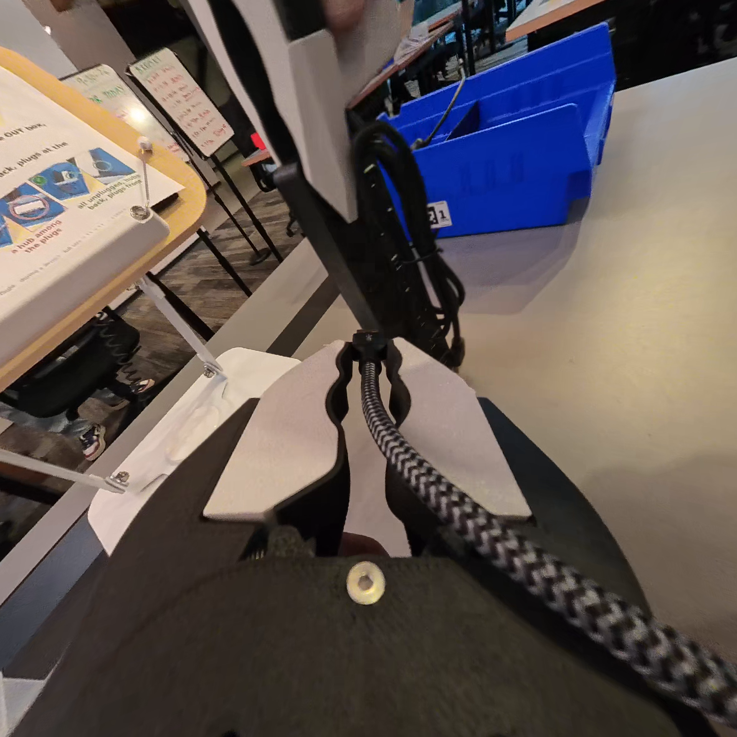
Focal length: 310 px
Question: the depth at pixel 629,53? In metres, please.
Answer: 1.140 metres

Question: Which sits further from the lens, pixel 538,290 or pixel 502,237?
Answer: Pixel 502,237

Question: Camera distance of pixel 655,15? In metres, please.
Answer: 1.207 metres

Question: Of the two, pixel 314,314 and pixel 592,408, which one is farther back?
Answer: Pixel 314,314

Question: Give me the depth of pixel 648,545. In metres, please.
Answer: 0.143 metres

